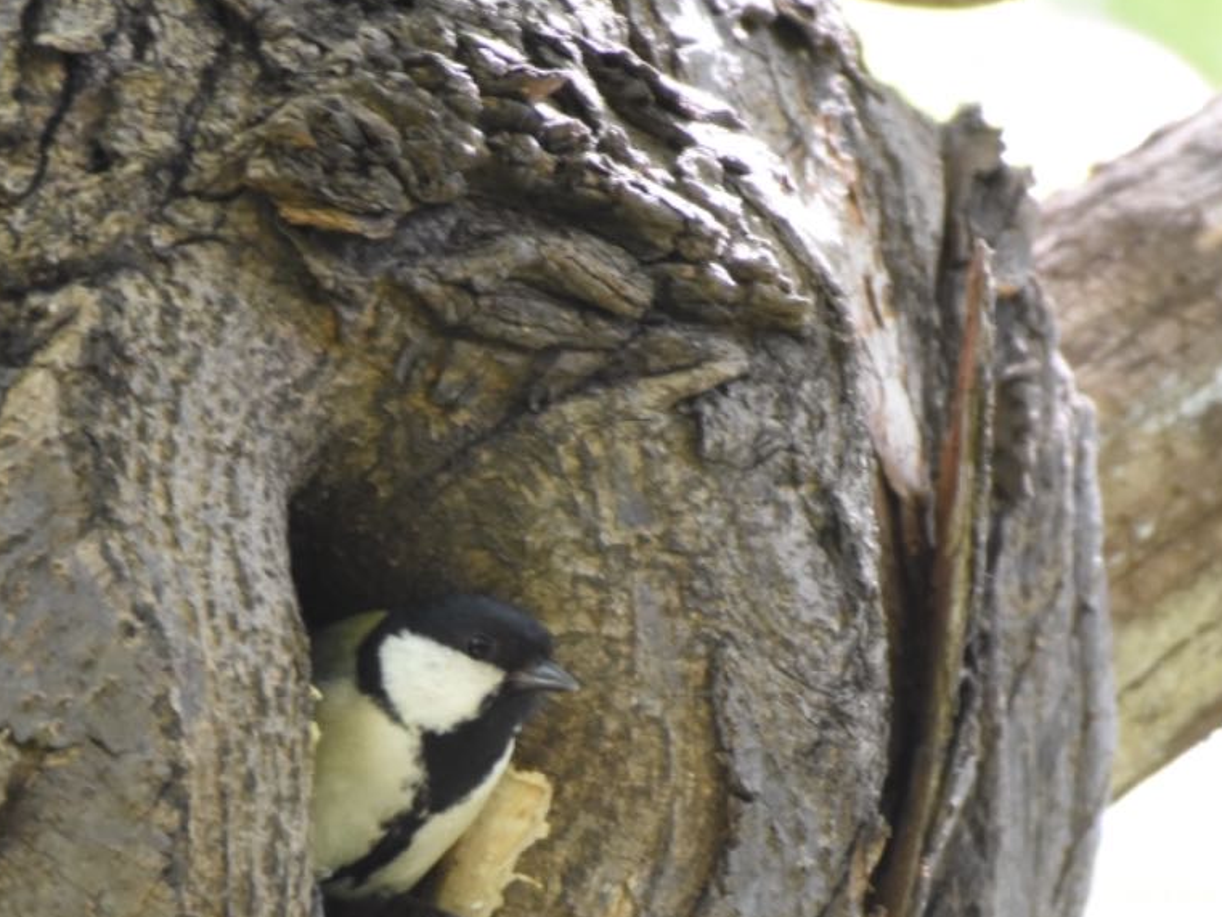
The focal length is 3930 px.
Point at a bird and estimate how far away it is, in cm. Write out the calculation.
Position in the image: (419, 749)
Edge pixels: (378, 903), (460, 595)
Apparent size = sqrt((460 - 378)**2 + (903 - 595)**2) = 319 px
True size ~ 4.6 cm
Distance from the camera = focal length * true size / apparent size = 3930 * 4.6 / 319 = 56.7 cm
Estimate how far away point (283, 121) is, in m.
0.447
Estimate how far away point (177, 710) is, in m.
0.427
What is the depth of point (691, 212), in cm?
46.5
